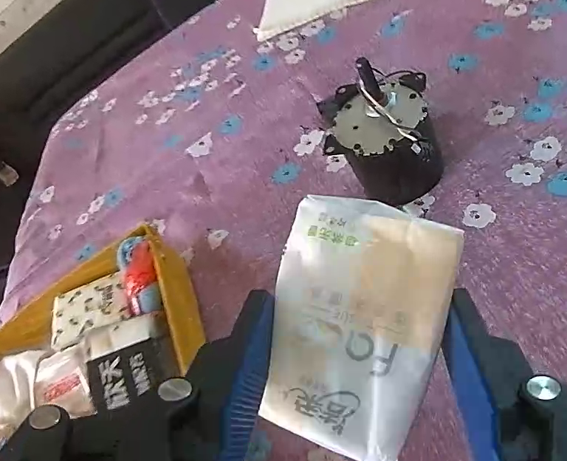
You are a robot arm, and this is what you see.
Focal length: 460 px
### Say whether the yellow box at column 184, row 300 sits closer to the lens than the spot at column 373, row 255 does. Yes or no?
no

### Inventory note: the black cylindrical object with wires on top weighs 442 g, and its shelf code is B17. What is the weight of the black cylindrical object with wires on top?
The black cylindrical object weighs 442 g.

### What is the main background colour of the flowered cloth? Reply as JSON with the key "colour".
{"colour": "purple"}

### I need to know which is nearer the camera, point column 102, row 64 or point column 524, row 171.
The closer one is point column 524, row 171.

### Okay, how far behind point column 54, row 444 does point column 423, row 248 sit?
Close to 0.044 metres.

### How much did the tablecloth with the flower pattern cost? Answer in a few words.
Can't tell from the photo.

### Quick one: depth of point column 556, row 342?
Point column 556, row 342 sits about 0.179 metres away.

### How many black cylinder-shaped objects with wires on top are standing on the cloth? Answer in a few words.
Just one.

